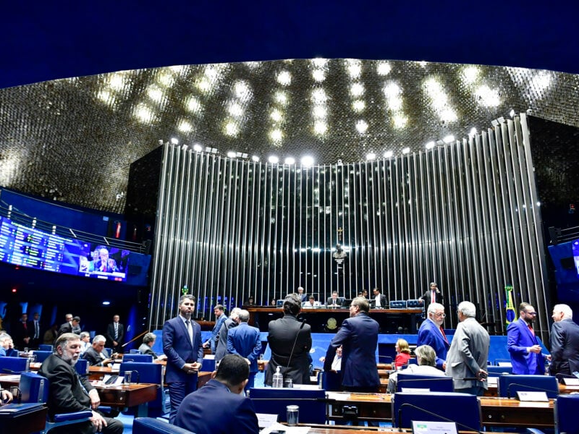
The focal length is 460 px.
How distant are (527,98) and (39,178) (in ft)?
46.6

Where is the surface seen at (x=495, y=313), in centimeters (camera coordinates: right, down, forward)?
(587, 276, 1307)

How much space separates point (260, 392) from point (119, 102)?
42.0 ft

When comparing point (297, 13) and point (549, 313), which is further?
point (549, 313)

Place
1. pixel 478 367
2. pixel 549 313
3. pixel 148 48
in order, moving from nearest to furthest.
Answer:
pixel 148 48
pixel 478 367
pixel 549 313

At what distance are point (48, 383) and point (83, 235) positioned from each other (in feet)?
39.7

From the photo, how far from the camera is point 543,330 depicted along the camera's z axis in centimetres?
1165

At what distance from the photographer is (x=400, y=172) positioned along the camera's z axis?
16.5 metres

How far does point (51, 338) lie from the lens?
40.4ft

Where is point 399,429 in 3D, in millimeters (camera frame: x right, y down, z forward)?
(589, 1134, 2446)

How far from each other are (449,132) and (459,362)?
41.8ft

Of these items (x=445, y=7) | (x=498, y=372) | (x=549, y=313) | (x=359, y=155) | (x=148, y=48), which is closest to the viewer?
(x=445, y=7)

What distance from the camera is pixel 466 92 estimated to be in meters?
14.0

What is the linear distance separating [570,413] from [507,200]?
1222 cm

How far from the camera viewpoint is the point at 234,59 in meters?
3.17

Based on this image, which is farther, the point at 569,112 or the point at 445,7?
the point at 569,112

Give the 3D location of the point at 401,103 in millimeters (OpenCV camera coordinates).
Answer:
(3726, -3798, 15267)

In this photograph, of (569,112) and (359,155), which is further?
(359,155)

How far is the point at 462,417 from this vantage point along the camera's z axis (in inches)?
97.0

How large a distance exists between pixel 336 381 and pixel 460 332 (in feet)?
4.40

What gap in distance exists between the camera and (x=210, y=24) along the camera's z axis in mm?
2741

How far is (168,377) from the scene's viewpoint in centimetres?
448

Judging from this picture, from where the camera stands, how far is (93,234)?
44.5 feet
